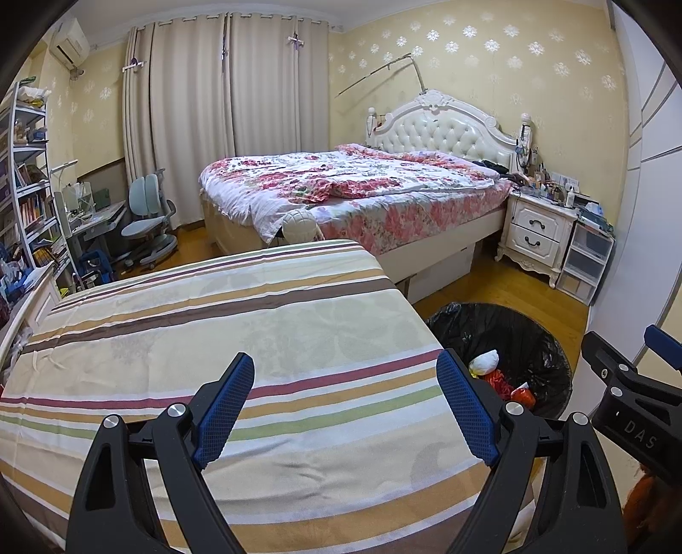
Let me know the depth of the striped cream tablecloth at 222,341. Give it in cm.
27.2
What's the depth of point 167,271 in this frame (cm)?
42.6
What's the distance to point 268,379 from the camera position (cm)?
23.1
Which is the more distant of point 305,335 and point 290,154?
point 290,154
How far apart are point 305,335 and the striped cream tablecloth at 222,341 in real space, point to point (cm)?
9.8
What depth does the camera see point 306,168 at (cm)?
131.5
Is the camera closer to point 163,106 than to point 554,365?
no
